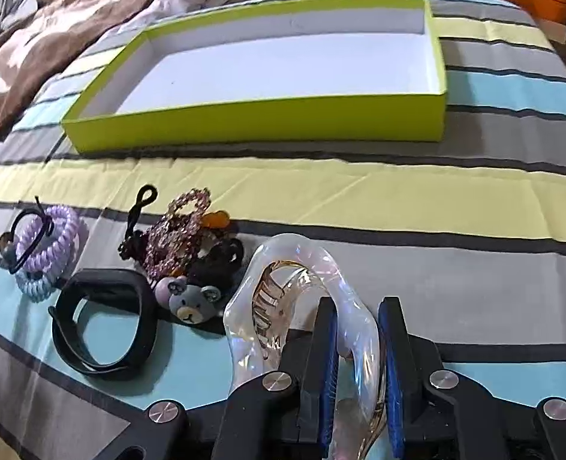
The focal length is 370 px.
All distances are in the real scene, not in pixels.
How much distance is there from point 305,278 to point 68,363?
12.6 cm

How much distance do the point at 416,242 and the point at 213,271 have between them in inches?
3.58

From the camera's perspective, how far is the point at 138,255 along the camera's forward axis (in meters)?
0.181

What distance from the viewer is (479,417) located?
0.059m

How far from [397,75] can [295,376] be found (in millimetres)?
221

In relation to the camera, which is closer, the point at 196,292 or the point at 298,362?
the point at 298,362

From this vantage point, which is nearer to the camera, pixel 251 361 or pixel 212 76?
pixel 251 361

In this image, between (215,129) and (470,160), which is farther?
(215,129)

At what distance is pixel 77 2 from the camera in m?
1.087

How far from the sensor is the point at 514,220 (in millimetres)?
151

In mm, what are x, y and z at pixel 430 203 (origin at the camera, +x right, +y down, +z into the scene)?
(71, -13, 169)

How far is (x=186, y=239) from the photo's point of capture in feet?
0.556

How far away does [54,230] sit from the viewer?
20.6 cm

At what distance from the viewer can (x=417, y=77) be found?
230mm

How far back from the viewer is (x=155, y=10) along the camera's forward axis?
0.630m

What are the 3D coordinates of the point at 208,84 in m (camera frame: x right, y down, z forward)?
(-0.063, -0.114, 0.276)

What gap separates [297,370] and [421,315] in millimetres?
73

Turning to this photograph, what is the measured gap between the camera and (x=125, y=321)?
17.1 cm

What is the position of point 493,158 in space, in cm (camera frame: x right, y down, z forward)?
(11.3, -3.9, 17.5)

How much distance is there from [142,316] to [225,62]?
0.750ft

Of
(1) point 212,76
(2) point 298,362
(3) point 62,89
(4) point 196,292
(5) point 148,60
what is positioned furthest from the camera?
(3) point 62,89

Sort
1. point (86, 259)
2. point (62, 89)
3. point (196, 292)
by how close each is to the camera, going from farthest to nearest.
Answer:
point (62, 89), point (86, 259), point (196, 292)
